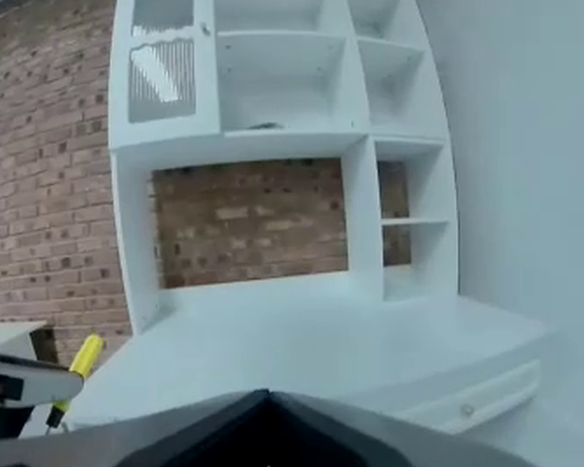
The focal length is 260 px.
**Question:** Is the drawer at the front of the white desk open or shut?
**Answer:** Shut

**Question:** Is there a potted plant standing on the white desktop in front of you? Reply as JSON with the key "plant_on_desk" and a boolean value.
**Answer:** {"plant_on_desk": false}

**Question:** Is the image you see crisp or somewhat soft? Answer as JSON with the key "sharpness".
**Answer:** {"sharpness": "somewhat soft"}

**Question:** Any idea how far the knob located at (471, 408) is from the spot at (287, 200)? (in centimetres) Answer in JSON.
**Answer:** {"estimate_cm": 82.3}

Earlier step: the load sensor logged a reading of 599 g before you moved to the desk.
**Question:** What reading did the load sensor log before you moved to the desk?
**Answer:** 599 g

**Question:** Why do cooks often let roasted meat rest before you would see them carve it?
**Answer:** Resting helps the meat keep its juices when it is cut.

